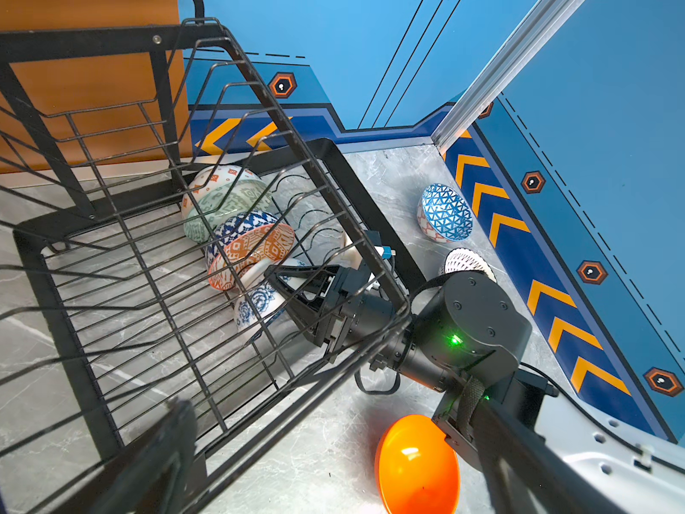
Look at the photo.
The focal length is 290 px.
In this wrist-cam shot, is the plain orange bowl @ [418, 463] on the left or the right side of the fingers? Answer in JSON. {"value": "right"}
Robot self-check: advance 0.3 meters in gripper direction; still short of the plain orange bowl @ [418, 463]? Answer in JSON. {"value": false}
